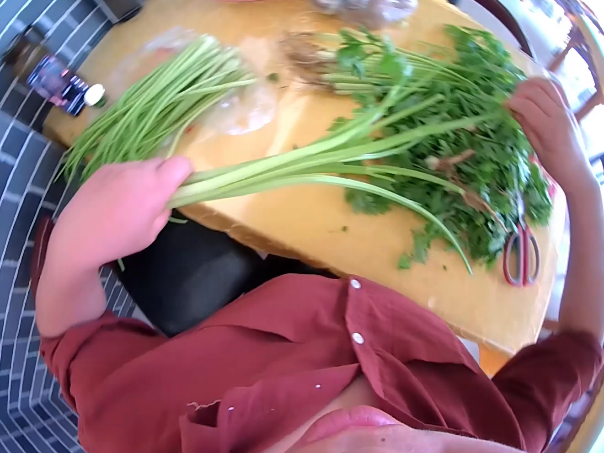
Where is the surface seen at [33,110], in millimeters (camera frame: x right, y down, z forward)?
(-665, -308, 419)

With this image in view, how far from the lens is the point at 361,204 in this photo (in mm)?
378

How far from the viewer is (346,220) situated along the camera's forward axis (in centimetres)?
38.6

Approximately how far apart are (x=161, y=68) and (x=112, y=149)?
0.498 ft

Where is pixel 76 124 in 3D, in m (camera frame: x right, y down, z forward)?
(-0.476, -0.226, 0.430)

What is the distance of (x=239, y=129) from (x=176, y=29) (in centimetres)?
26.0

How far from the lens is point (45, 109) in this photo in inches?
17.51

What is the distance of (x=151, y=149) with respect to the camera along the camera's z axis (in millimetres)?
386

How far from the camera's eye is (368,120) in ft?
0.767

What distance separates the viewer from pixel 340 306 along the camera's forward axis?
0.277 meters

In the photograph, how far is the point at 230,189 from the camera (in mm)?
223

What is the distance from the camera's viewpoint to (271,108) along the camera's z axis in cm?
40.6

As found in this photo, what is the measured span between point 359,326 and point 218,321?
0.133m

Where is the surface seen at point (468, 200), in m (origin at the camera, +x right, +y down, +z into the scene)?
(0.232, -0.034, 0.336)

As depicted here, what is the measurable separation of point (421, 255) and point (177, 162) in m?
0.323

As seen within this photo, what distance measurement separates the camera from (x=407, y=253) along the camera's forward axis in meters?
0.366
